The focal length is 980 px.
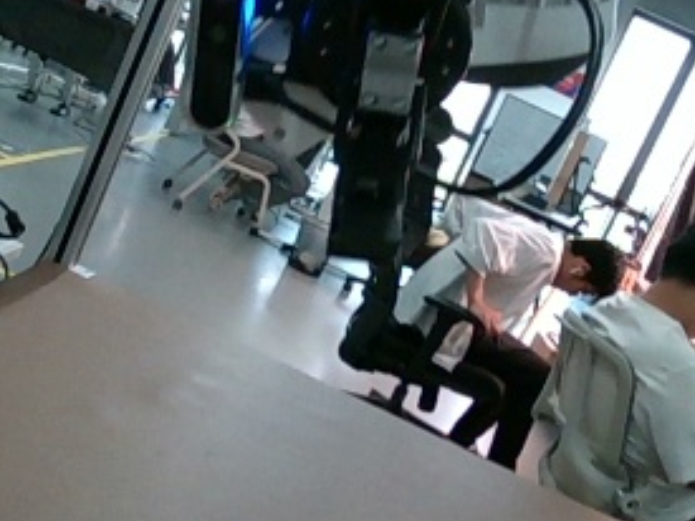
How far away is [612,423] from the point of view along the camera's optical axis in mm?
2233

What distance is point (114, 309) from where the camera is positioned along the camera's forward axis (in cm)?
133.4

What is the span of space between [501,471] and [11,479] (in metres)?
0.768

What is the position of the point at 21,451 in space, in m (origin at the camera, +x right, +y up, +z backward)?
(-0.294, -0.172, -0.876)

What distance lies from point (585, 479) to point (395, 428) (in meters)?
1.066

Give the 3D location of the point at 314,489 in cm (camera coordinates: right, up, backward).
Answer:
(-3.6, -25.0, -107.0)

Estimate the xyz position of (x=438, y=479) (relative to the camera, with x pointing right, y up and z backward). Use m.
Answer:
(0.117, -0.282, -1.266)

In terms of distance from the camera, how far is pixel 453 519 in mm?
1160

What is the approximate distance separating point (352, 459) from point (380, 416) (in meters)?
0.193

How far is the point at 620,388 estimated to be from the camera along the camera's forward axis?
2.212 metres

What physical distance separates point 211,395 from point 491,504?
38.6 centimetres

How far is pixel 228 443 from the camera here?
1.087 m

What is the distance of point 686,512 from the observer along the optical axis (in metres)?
2.221

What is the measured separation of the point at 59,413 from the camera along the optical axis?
3.209ft

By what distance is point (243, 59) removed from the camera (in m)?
0.401

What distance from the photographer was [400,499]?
45.27 inches
